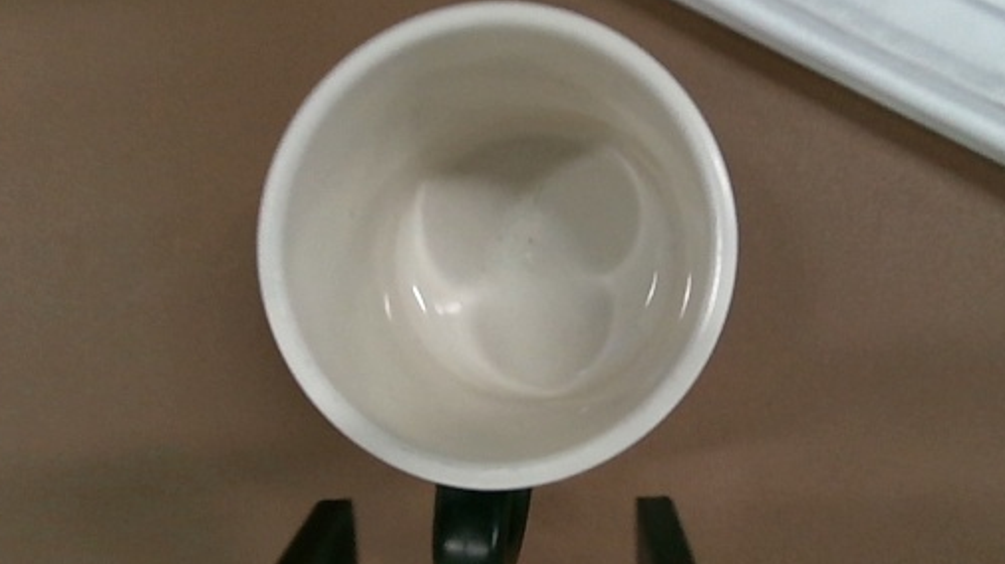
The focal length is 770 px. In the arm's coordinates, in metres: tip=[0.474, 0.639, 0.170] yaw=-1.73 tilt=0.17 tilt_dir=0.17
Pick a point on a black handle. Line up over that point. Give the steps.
Black handle: at (483, 545)
Spot straight below the gripper: (508, 497)
Offset right in the picture ≈ -0.010 m
Offset up in the picture ≈ -0.021 m
Picture right, in the arm's axes = (cos(yaw), sin(yaw)) = (cos(-1.73), sin(-1.73)) = (-0.159, -0.987)
Picture up, in the arm's axes = (-sin(yaw), cos(yaw)) = (0.987, -0.159)
Move = offset right × picture right + offset up × picture up = -0.010 × (-0.159, -0.987) + (-0.021) × (0.987, -0.159) = (-0.019, 0.013) m
Goal = tip + move = (0.474, 0.639) + (-0.019, 0.013) = (0.455, 0.652) m
Distance to move = √((-0.019)² + 0.013²) = 0.023 m
Lined up before the move (within 0.02 m)? 0.023 ≥ 0.02, so no
